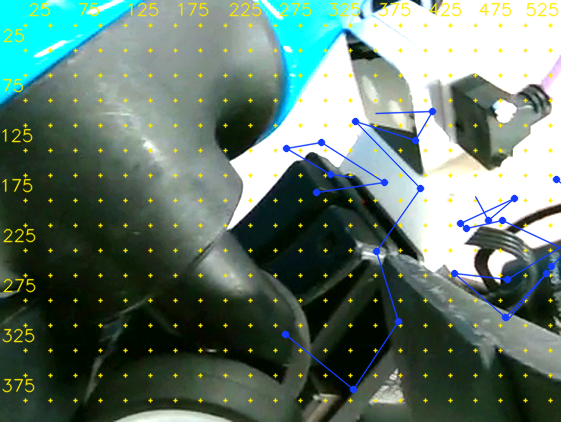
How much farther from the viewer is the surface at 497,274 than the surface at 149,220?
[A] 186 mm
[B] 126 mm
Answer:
[B]
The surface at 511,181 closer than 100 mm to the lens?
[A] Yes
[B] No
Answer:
[B]
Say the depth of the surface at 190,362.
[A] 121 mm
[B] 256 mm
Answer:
[A]
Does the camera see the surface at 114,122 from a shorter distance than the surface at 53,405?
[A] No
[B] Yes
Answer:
[B]
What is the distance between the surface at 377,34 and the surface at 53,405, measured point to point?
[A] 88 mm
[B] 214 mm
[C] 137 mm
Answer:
[C]
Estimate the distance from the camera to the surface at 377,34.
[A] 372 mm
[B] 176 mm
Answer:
[B]
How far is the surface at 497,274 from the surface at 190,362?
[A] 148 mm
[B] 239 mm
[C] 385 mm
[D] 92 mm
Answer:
[A]
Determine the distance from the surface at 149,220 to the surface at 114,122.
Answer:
18 mm
